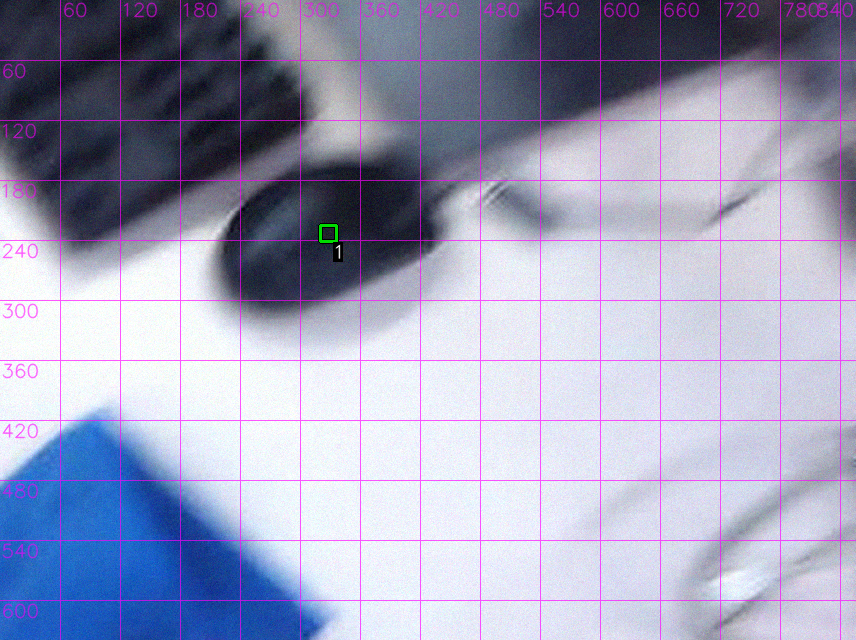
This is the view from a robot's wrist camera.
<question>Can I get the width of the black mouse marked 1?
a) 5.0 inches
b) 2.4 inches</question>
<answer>b) 2.4 inches</answer>
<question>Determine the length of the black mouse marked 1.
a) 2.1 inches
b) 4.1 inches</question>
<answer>b) 4.1 inches</answer>
